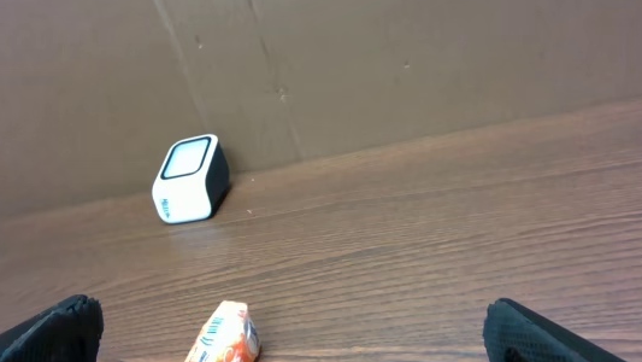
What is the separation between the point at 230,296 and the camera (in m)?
0.400

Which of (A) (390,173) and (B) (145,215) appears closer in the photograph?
(A) (390,173)

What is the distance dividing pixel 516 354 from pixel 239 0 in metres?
0.577

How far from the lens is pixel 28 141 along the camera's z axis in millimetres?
734

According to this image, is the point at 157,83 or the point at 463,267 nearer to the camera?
the point at 463,267

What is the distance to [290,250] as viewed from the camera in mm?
445

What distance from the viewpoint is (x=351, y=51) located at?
1.867 ft

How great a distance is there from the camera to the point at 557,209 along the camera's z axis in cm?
39.1

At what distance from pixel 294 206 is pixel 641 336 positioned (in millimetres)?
367

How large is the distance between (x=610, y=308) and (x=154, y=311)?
15.84 inches

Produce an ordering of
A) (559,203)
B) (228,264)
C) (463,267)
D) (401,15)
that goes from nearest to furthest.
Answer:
(463,267), (559,203), (228,264), (401,15)

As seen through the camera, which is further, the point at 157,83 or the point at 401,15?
the point at 157,83

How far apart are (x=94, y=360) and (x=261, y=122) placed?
1.872 ft

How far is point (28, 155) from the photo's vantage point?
74.9 centimetres

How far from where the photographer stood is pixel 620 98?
21.80 inches

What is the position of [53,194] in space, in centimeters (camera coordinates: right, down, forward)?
(-56.4, 2.9, 79.0)

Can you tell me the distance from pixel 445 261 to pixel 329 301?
113mm

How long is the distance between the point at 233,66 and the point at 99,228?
353mm

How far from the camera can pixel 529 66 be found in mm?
549

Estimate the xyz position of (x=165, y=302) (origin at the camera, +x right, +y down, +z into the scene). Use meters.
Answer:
(-0.169, 0.132, 0.418)

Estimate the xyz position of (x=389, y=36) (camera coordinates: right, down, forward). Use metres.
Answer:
(0.096, -0.204, 0.553)

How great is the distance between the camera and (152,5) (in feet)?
1.879

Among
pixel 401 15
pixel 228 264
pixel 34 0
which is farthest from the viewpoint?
pixel 34 0
